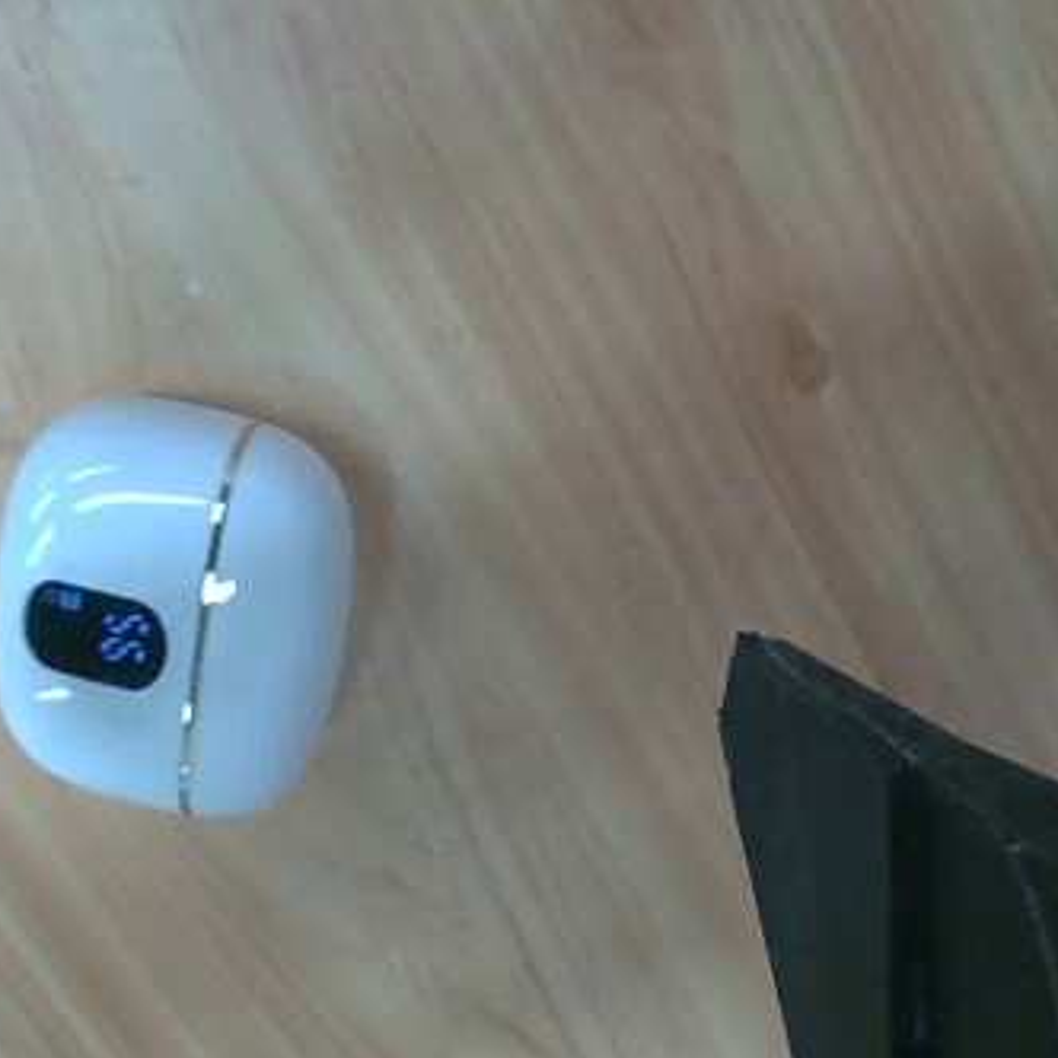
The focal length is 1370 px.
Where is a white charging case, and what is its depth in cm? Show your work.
Position in the image: (180, 521)
Endpoints: (130, 802), (209, 408)
Apparent size = √((209 - 130)² + (802 - 408)²) = 402 px
Physical size ≈ 5.1 cm
Distance from the camera = focal length · physical size / apparent size = 1370 · 5.1 / 402 = 17.4 cm
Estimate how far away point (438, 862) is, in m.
0.196
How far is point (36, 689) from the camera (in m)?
0.171
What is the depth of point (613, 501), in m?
0.175
